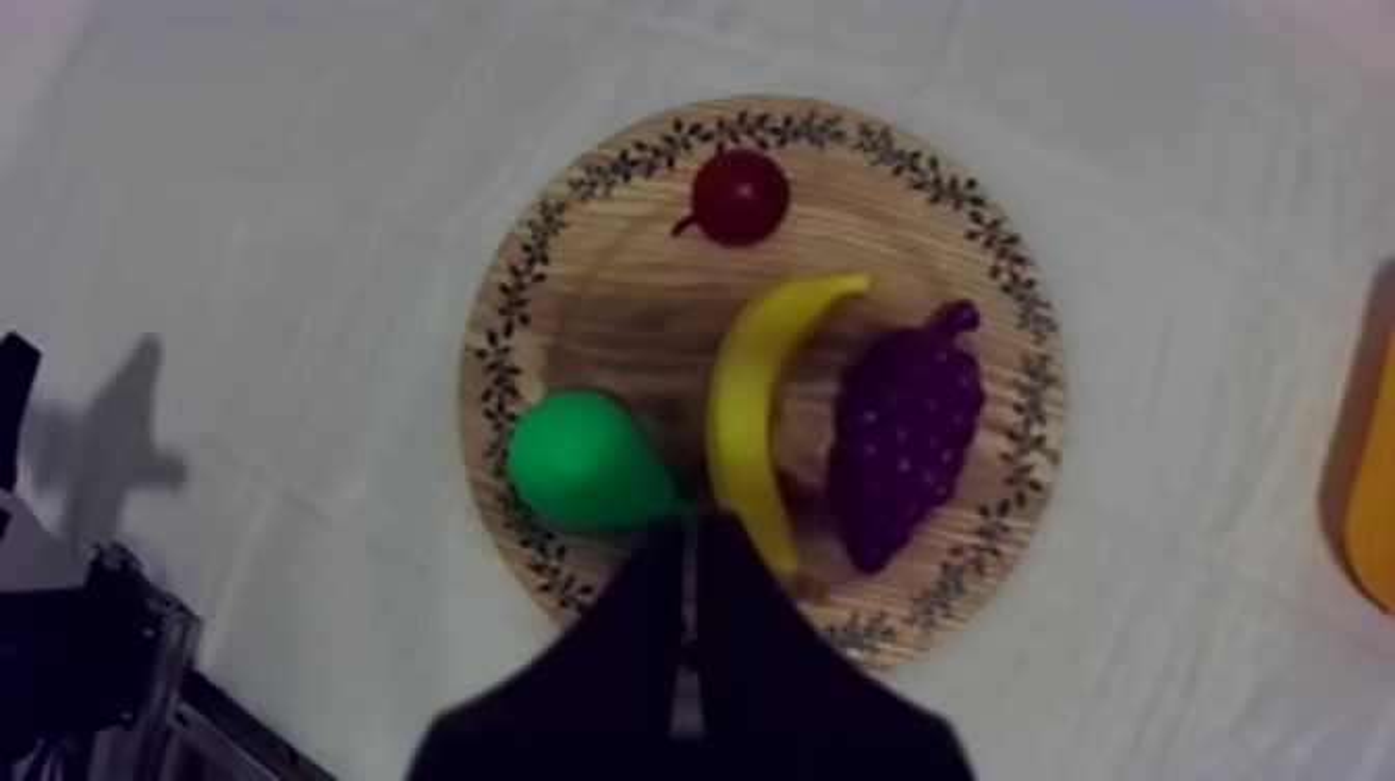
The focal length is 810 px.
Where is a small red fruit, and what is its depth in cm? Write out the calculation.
Pixel: (737, 196)
Endpoints: (691, 187), (788, 210)
Size in the image = sqrt((788 - 691)^2 + (210 - 187)^2) = 100 px
Physical size: about 4.8 cm
Distance from the camera = focal length * physical size / size in the image = 810 * 4.8 / 100 = 38.9 cm
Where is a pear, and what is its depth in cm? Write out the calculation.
Pixel: (582, 462)
Endpoints: (544, 397), (621, 530)
Size in the image = sqrt((621 - 544)^2 + (530 - 397)^2) = 154 px
Physical size: about 7.0 cm
Distance from the camera = focal length * physical size / size in the image = 810 * 7.0 / 154 = 36.8 cm
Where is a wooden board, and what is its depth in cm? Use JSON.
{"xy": [603, 312], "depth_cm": 40.8}
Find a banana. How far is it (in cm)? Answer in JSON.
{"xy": [758, 416], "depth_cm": 36.4}
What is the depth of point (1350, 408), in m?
0.372
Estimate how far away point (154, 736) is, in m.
0.394
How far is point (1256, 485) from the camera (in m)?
0.372
